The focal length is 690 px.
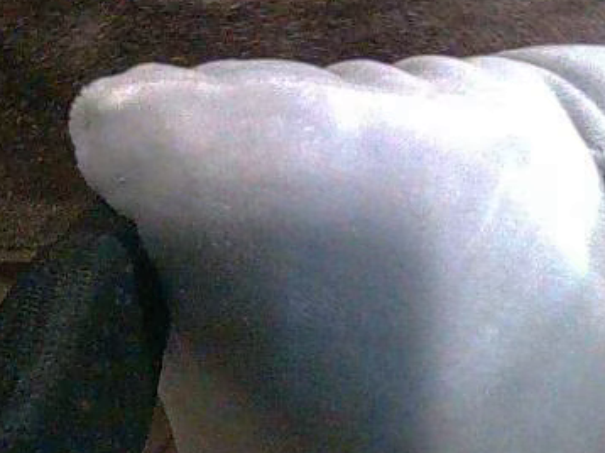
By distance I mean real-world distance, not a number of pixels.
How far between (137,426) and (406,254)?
3.6 cm

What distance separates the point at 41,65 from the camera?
5.07 inches

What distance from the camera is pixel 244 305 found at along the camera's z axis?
0.079 m

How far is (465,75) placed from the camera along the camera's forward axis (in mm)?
96

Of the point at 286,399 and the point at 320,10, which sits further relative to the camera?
the point at 320,10

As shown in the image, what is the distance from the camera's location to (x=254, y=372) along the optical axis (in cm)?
8.2

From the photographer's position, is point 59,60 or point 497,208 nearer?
point 497,208

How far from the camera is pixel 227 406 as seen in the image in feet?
0.286

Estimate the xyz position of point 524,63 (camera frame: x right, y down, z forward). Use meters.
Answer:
(0.037, -0.027, 0.109)

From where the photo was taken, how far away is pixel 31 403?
64mm

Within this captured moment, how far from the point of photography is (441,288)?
76mm

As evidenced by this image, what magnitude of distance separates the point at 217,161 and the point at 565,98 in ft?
0.188

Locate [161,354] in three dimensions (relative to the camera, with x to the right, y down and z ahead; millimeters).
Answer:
(-17, 15, 86)

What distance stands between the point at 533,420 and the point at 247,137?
0.046m

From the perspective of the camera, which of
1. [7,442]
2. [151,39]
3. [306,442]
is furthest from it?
[151,39]

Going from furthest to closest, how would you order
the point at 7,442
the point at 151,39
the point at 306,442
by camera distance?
the point at 151,39 > the point at 306,442 > the point at 7,442

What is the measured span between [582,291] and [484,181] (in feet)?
0.061

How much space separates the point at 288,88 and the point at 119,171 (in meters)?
0.022

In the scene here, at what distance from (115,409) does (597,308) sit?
0.057 meters

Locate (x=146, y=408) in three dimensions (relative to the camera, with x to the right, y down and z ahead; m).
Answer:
(-0.018, 0.021, 0.082)

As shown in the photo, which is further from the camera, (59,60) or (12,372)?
(59,60)

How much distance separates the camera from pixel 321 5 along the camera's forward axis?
0.123 meters

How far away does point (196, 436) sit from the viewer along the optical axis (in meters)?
0.095
